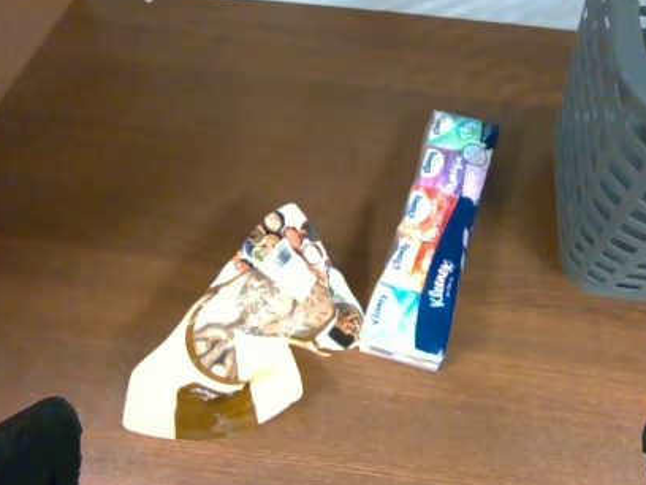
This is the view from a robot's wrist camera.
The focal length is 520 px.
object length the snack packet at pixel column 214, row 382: 7.6 inches
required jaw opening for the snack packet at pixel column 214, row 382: 4.6 inches
